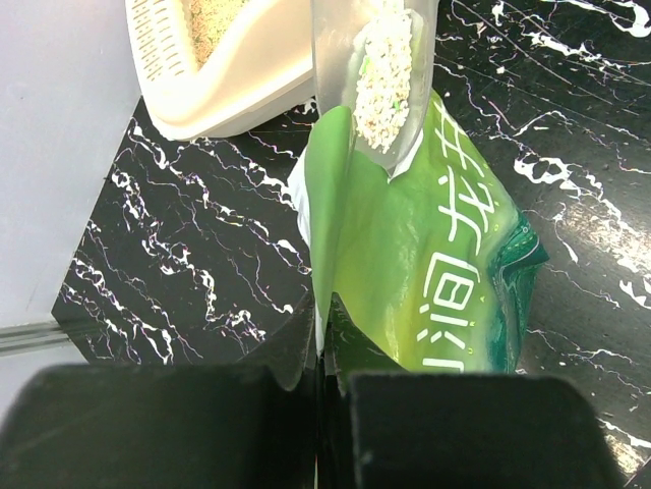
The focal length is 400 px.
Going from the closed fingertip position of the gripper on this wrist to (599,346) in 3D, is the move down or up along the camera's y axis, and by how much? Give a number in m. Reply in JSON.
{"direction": "down", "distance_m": 0.059}

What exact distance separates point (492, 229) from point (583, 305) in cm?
16.9

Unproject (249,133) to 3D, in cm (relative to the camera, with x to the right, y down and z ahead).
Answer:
(-9.4, -13.9, 48.1)

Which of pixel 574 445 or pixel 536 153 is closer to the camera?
pixel 574 445

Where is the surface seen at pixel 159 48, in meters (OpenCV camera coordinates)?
(-0.184, -0.219, 0.431)

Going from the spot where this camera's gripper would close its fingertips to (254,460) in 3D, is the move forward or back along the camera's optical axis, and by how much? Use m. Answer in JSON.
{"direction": "back", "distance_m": 0.114}

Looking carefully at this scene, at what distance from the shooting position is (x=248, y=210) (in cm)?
47.7

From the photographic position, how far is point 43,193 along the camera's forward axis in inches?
21.65

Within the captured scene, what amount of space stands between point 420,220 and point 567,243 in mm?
219

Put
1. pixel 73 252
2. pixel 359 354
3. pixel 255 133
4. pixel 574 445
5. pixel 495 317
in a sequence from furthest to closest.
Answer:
pixel 73 252 > pixel 255 133 > pixel 495 317 > pixel 359 354 > pixel 574 445

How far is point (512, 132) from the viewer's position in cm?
34.6

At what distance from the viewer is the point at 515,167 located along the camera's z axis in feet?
1.129

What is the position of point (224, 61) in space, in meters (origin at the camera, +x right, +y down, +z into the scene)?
(-0.089, -0.161, 0.340)

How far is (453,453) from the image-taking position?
0.030 meters

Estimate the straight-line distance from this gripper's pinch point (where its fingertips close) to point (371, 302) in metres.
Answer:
0.020

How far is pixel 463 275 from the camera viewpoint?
0.627ft

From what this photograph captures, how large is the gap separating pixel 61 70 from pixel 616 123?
600mm

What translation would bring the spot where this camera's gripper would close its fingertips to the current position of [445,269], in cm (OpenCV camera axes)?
(5.6, -1.0, 3.4)

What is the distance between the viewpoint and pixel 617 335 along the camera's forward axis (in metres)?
0.306

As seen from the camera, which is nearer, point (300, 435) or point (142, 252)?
point (300, 435)

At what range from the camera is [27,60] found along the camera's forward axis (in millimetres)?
458

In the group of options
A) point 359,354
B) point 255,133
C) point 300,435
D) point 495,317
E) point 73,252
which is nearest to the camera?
point 300,435

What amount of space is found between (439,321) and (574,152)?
0.237m

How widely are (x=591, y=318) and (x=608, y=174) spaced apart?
0.378 ft

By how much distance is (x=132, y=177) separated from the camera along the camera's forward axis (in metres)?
0.578

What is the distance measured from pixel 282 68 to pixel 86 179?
398mm

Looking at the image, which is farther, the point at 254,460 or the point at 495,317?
the point at 495,317
